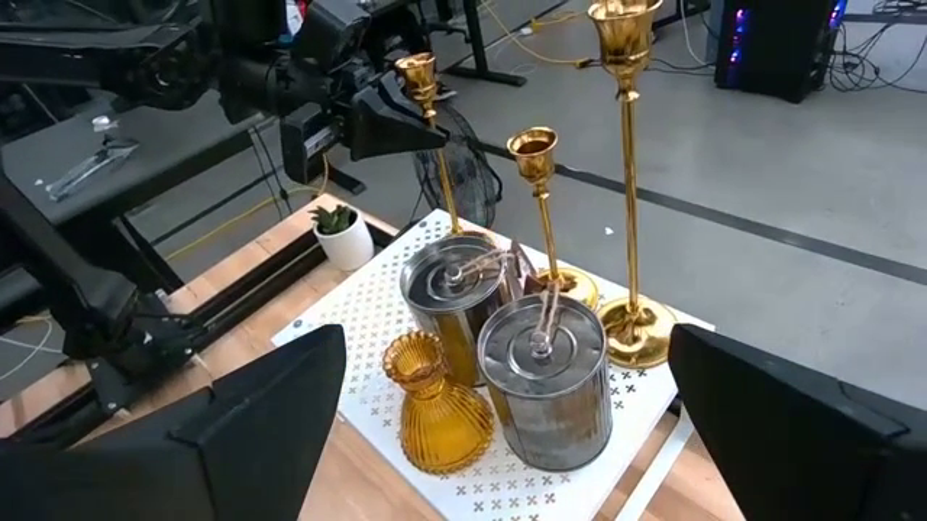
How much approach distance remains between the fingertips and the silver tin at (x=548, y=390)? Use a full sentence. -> The remaining forward travel before the fingers are even with the silver tin at (x=548, y=390) is 4.6 in.
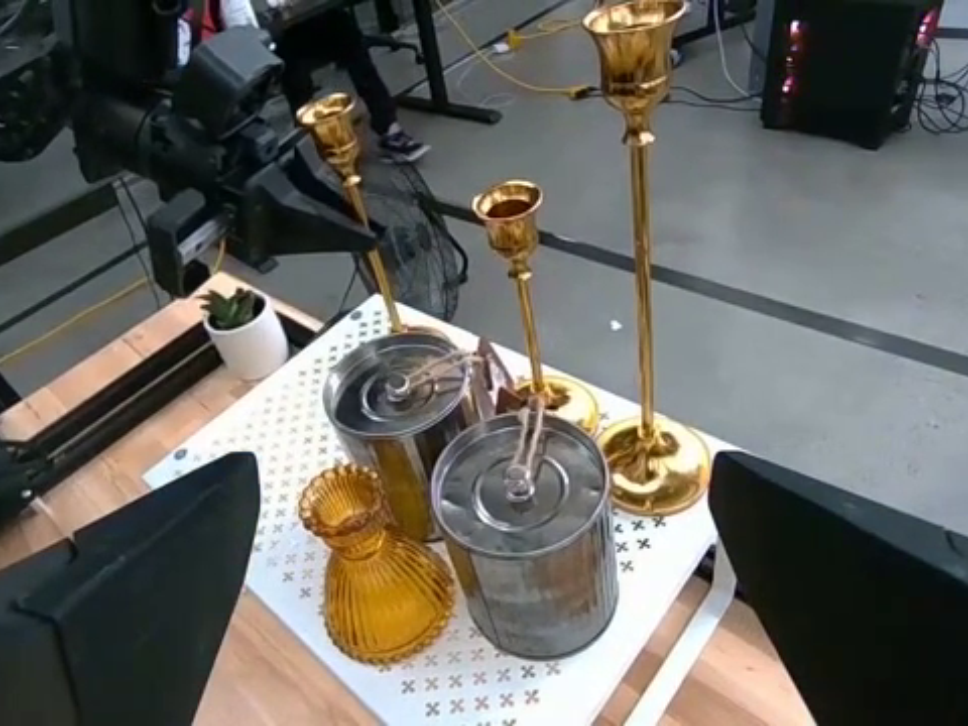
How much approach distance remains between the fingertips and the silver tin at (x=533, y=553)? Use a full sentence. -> The remaining forward travel before the fingers are even with the silver tin at (x=533, y=553) is 4.5 in.
